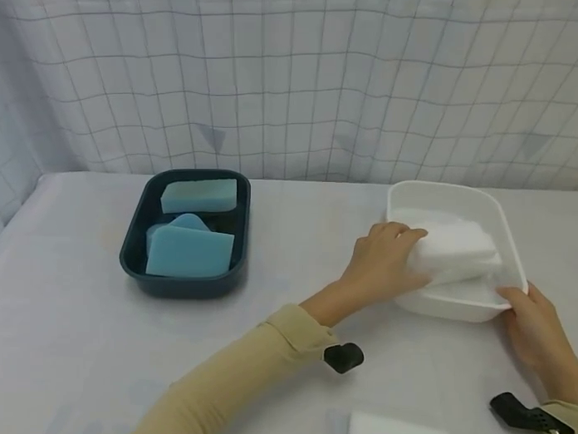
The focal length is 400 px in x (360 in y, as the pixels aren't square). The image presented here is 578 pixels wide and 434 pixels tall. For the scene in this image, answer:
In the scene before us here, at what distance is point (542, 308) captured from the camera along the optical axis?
1.552 ft

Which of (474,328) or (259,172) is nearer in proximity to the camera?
(474,328)

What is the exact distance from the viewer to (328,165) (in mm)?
793

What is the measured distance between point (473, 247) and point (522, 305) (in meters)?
0.09

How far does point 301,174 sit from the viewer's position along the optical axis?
78.5 cm

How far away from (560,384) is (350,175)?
49.8 cm

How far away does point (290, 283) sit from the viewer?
555 mm

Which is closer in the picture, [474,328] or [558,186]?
[474,328]

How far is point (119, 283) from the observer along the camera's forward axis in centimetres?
53.8

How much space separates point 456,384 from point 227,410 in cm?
27.8

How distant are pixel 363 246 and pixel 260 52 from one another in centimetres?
36.6

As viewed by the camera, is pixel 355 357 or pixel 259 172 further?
pixel 259 172

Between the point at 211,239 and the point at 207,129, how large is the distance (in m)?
0.28

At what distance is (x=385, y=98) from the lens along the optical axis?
668 mm

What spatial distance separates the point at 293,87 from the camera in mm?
656

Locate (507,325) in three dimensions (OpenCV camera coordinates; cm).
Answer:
(27.6, 15.3, 52.3)

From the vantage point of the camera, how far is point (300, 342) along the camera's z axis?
0.37 m

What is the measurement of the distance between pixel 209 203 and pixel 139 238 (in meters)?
0.11

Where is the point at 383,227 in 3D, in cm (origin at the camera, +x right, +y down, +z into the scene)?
(11.3, 1.5, 49.1)

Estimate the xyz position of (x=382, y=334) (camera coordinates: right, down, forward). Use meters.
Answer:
(0.116, 0.162, 0.501)

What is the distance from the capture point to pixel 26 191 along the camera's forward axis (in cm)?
64.4

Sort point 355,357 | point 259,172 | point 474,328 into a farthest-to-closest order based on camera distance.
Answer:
point 259,172
point 474,328
point 355,357

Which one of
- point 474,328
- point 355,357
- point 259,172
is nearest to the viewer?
point 355,357
